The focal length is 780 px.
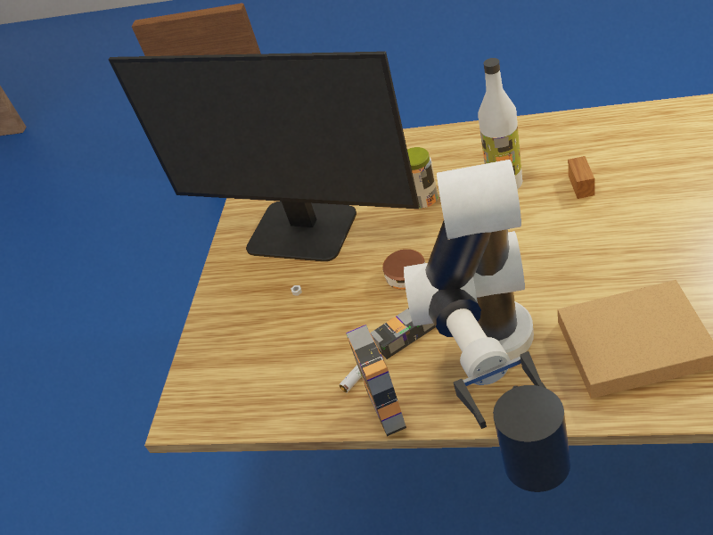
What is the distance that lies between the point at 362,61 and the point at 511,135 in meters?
0.390

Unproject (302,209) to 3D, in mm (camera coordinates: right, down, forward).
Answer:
(-116, -124, 1693)

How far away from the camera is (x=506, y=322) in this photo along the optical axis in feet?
4.405

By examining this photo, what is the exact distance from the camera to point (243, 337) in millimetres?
1557

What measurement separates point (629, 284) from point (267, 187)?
2.462ft

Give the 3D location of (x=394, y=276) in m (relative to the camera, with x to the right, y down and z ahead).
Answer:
(0.074, 0.018, 1.533)

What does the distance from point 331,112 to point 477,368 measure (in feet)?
1.940

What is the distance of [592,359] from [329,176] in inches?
24.53

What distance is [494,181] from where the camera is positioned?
1.087 meters

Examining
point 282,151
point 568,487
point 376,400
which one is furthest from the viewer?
point 568,487

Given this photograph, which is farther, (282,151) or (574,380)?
(282,151)

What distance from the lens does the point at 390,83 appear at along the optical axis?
1359 mm

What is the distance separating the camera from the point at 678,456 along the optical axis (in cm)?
186.2

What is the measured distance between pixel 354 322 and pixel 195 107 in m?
0.527

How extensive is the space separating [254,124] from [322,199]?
212 millimetres

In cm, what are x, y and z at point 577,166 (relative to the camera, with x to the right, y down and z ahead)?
(45.7, -20.9, 162.0)

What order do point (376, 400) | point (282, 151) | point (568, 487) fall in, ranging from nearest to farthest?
point (376, 400)
point (282, 151)
point (568, 487)

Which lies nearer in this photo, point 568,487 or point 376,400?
point 376,400

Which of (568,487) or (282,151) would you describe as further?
(568,487)

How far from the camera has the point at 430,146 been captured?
6.063 ft

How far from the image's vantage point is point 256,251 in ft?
5.611

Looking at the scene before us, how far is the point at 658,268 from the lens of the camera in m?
1.448

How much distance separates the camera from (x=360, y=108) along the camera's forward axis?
4.662 ft
